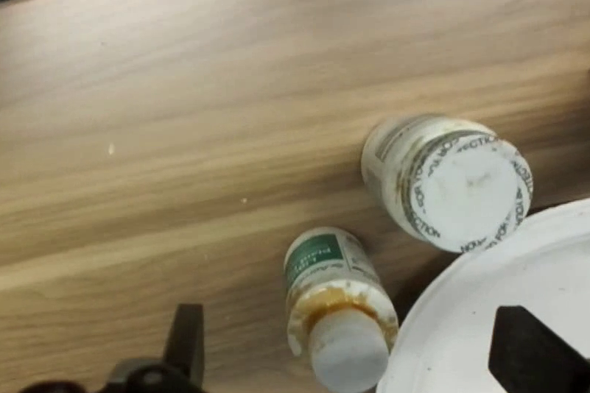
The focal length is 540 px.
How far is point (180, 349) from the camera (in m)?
0.13
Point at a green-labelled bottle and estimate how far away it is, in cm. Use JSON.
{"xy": [338, 306], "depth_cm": 19.6}
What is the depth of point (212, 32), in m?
0.24
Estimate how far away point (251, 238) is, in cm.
27.2
